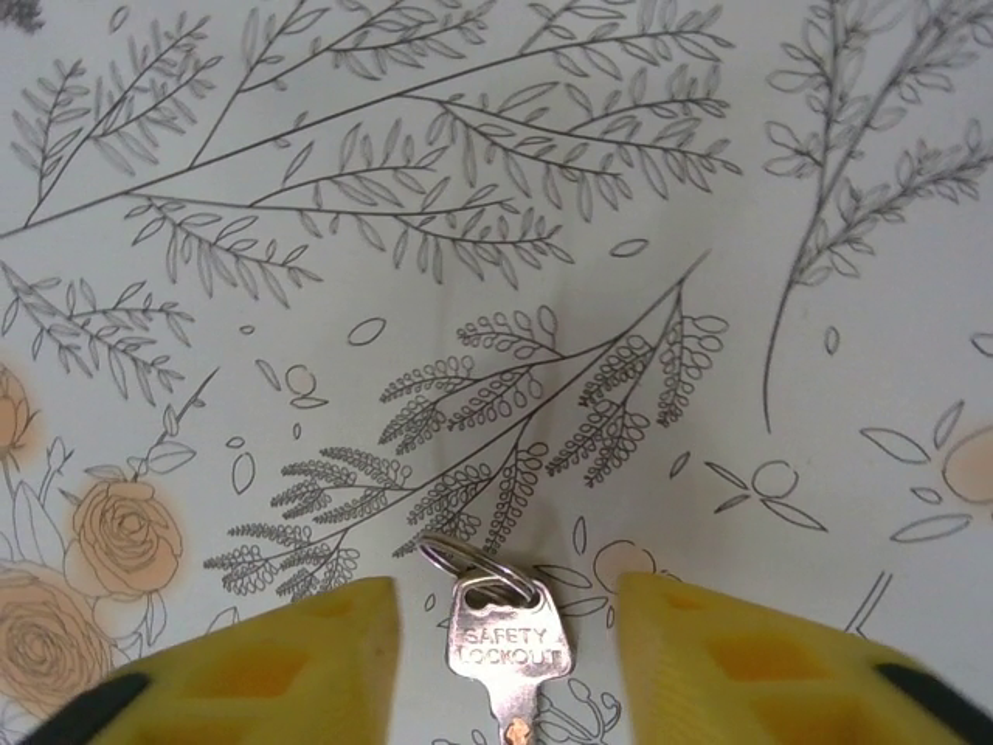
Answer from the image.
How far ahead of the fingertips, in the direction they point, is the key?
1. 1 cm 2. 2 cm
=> 1
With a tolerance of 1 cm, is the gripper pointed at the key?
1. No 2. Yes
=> 1
